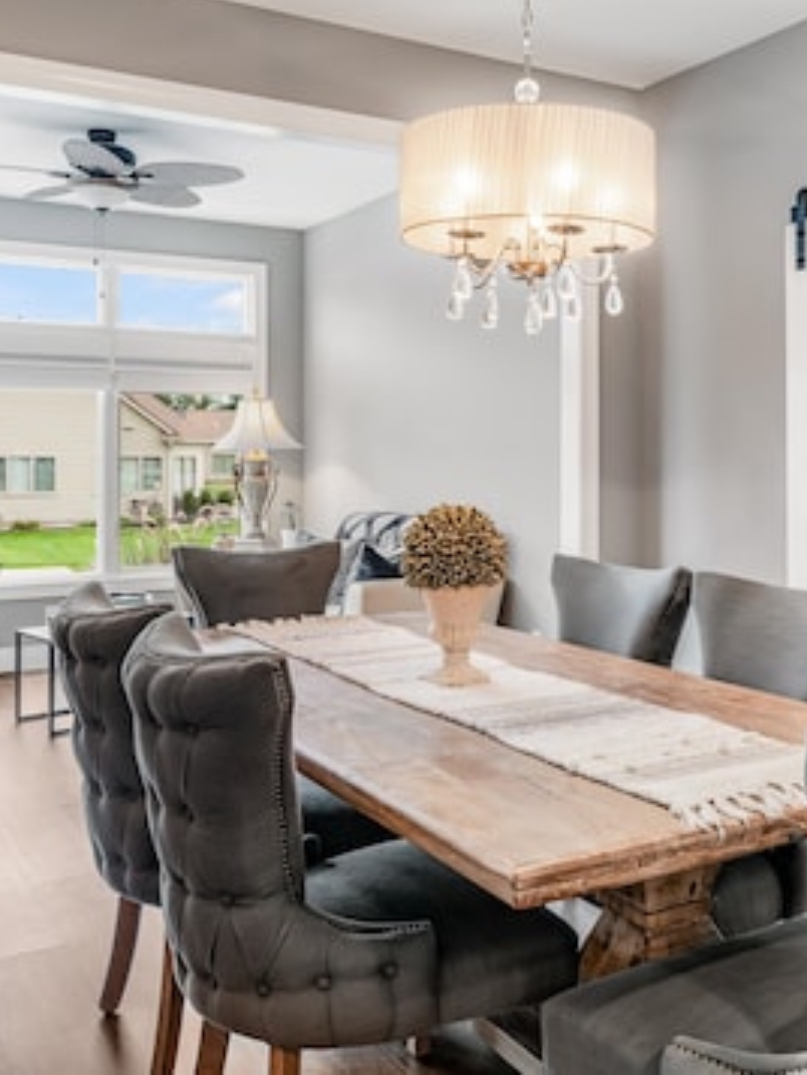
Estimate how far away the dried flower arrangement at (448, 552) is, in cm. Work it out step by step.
Endpoints: (400, 550), (508, 550)
Real span ≈ 23.5 cm
Apparent span = 508 − 400 = 108 px
Focal length ≈ 1140 px
Depth = focal length × real span / apparent span = 1140 × 23.5 / 108 = 248.1 cm
